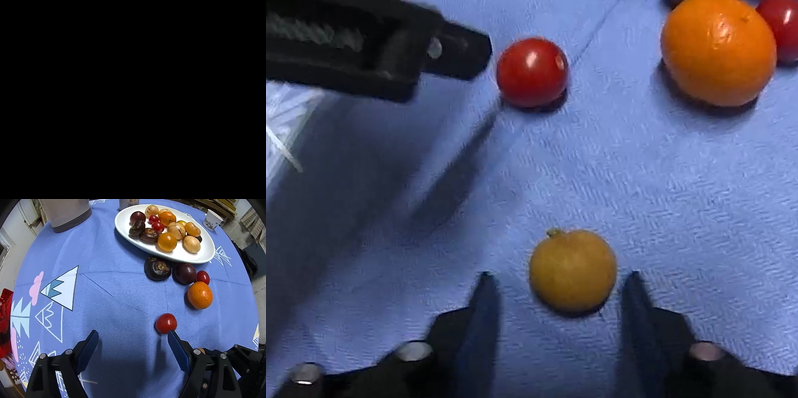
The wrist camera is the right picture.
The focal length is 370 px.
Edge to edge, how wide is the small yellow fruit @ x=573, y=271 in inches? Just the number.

1.2

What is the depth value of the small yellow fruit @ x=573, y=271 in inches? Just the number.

4.4

